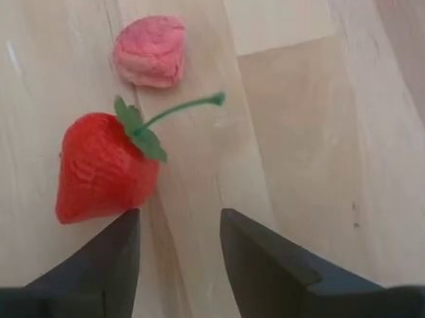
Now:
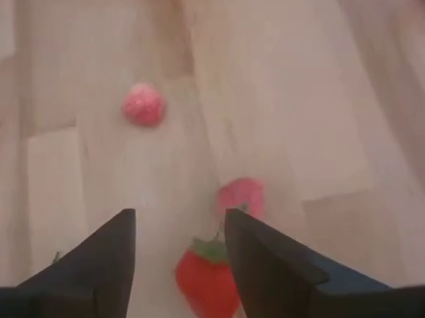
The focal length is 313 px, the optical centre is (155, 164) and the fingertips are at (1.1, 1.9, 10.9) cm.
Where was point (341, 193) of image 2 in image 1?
[289, 45]
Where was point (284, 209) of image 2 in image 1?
[213, 68]
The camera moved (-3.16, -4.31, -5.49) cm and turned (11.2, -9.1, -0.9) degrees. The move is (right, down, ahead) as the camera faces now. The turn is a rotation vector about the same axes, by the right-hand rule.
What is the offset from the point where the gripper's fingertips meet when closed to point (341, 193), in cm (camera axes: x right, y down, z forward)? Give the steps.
Match in image 1: (289, 45)
Lens distortion: small
With the camera's turn undone = (289, 45) rotated by (-11.2, 9.1, 0.9) degrees = (345, 107)
Shift in y = 107 - 193 = -86 px
Pixels from centre = 107 - 164 = -57 px
Depth = (focal length * move down - pixels from centre * move ahead) / shift = (313 * (-4.31) - (-57) * (-5.49)) / (-86) = (-1349.03 - 312.93) / (-86) = -1661.96 / (-86) = 19.3 cm
Right of the camera = (x - centre x) * depth / focal length = (341 - 155) * 19.3 / 313 = 11.5 cm
Down from the camera = (y - centre y) * depth / focal length = (193 - 164) * 19.3 / 313 = 1.8 cm
From the fingertips = (right, down, depth) - fingertips = (11.5, 1.8, 19.3) - (1.1, 1.9, 10.9) = (10.4, -0.1, 8.4) cm
If I closed now, would that point be between the fingertips? no
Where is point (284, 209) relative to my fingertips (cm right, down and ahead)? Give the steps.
Match in image 1: (213, 68)
Lens distortion: small
With the camera's turn undone = (213, 68) rotated by (-11.2, 9.1, 0.9) degrees = (264, 131)
Shift in y = 131 - 209 = -78 px
Pixels from centre = 131 - 164 = -33 px
Depth = (focal length * move down - pixels from centre * move ahead) / shift = (313 * (-4.31) - (-33) * (-5.49)) / (-78) = (-1349.03 - 181.17) / (-78) = -1530.2 / (-78) = 19.6 cm
Right of the camera = (x - centre x) * depth / focal length = (284 - 155) * 19.6 / 313 = 8.1 cm
Down from the camera = (y - centre y) * depth / focal length = (209 - 164) * 19.6 / 313 = 2.8 cm
From the fingertips = (right, down, depth) - fingertips = (8.1, 2.8, 19.6) - (1.1, 1.9, 10.9) = (7.0, 0.9, 8.7) cm
If I closed now, would that point be between the fingertips? no
